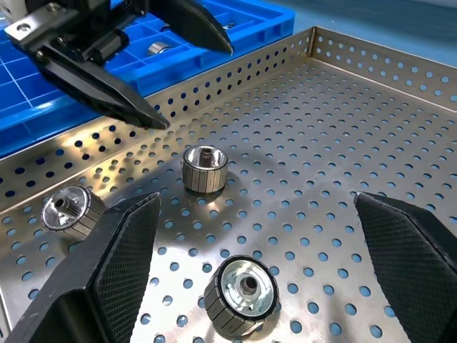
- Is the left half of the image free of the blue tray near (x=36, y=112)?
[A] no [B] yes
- A
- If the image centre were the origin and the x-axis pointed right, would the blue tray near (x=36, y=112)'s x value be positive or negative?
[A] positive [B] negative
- B
